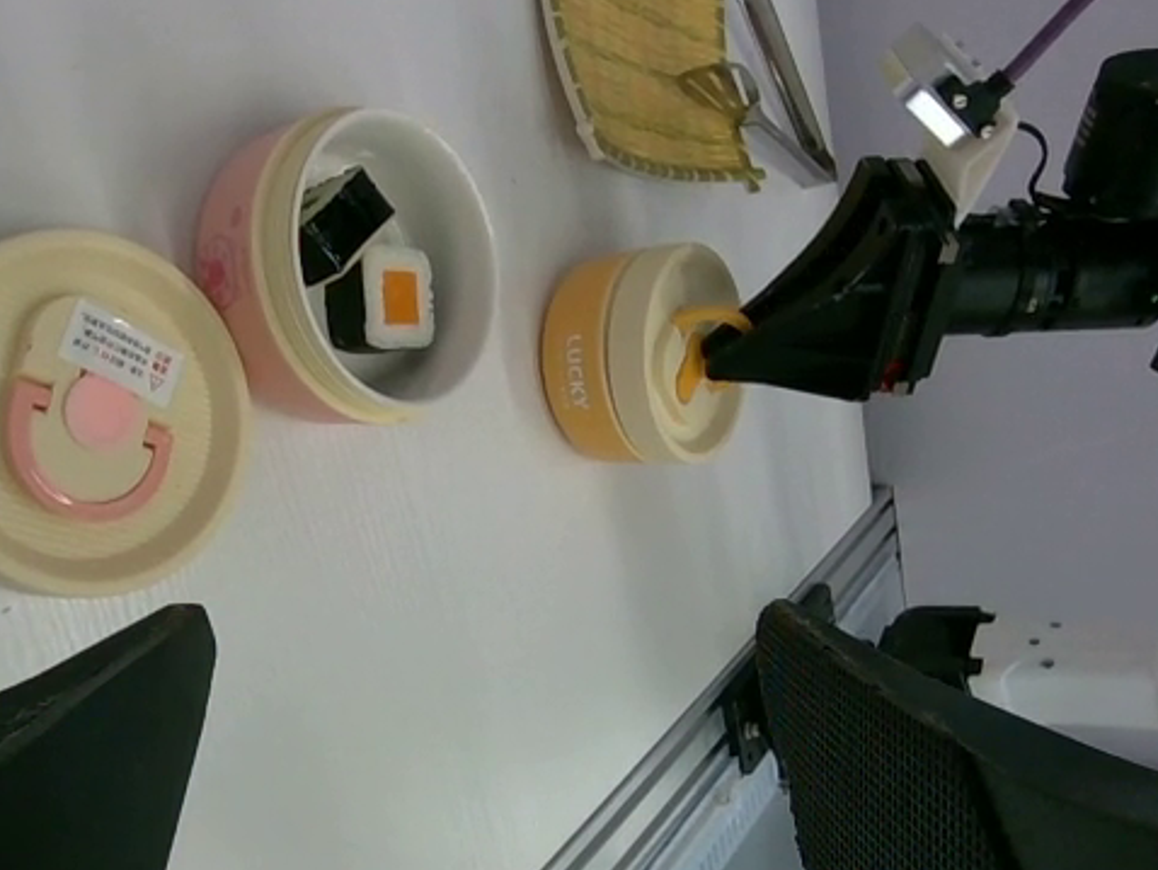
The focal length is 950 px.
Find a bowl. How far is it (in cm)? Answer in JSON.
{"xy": [245, 238], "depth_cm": 31.4}
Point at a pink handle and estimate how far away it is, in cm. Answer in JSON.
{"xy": [30, 396], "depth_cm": 28.1}
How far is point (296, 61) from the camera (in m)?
0.375
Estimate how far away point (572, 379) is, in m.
0.489
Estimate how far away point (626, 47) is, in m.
0.553
